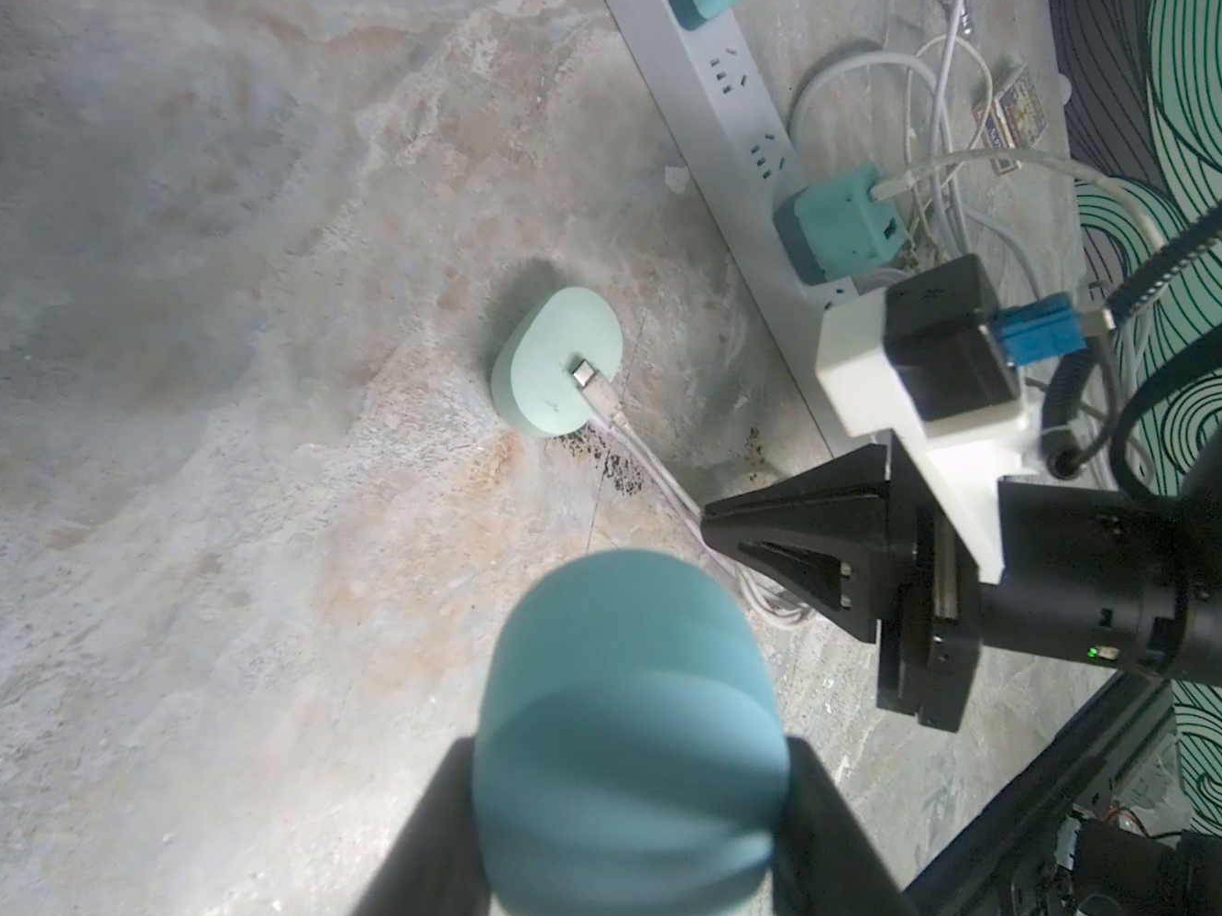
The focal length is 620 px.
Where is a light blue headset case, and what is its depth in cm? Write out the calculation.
Pixel: (630, 708)
Edges: (477, 730), (790, 769)
Apparent span = √((790 − 477)² + (769 − 730)²) = 315 px
Physical span ≈ 3.9 cm
Depth = focal length × physical span / apparent span = 620 × 3.9 / 315 = 7.7 cm
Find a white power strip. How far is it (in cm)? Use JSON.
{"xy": [712, 89], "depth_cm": 29.0}
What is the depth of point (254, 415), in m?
0.199
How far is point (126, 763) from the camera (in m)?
0.174
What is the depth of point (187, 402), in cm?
18.9
